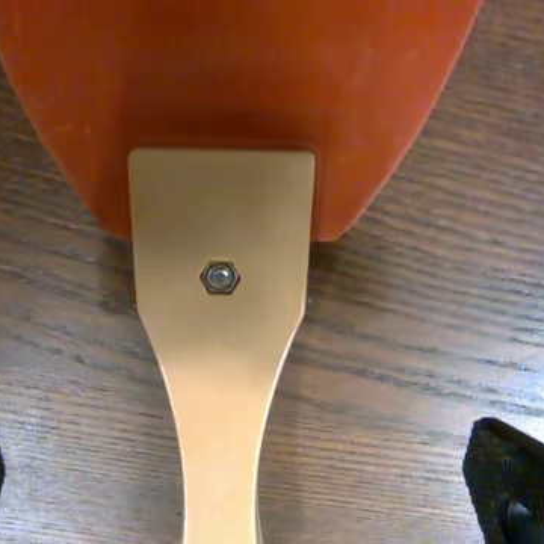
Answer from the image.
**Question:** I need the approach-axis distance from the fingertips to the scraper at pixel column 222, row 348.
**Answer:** 13 mm

